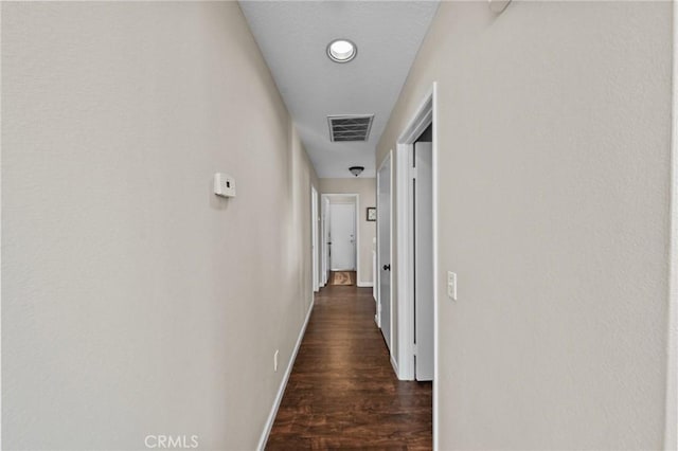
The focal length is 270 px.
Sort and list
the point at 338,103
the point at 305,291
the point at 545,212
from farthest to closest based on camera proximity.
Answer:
the point at 305,291 > the point at 338,103 > the point at 545,212

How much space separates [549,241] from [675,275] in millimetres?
240

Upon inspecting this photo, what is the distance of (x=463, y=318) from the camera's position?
1108 mm

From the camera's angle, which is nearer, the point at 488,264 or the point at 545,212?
the point at 545,212

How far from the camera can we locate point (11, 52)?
44cm

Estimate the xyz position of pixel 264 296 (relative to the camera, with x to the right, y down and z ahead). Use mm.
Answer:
(-477, 457, 1739)

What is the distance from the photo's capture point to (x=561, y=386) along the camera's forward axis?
2.00 feet

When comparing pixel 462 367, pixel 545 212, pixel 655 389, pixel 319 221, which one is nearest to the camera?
pixel 655 389

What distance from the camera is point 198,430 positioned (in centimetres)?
94

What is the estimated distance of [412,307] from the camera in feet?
7.66

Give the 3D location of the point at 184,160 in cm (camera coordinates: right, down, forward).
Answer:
(-50, -21, 88)

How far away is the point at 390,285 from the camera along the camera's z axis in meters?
2.81

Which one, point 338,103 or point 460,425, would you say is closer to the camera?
point 460,425

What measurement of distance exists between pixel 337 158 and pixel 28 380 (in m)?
4.09

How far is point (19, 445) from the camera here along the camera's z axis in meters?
0.44

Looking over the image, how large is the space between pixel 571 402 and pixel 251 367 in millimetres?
1359

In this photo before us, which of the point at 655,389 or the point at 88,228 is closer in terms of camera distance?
the point at 655,389

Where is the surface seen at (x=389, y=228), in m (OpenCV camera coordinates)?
(0.54, 0.03, 2.94)

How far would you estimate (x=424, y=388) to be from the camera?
2242mm

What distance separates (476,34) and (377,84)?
3.93 feet

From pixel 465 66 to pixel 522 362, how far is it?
1.04 m

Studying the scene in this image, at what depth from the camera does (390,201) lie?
273 centimetres

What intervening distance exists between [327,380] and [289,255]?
3.77 ft
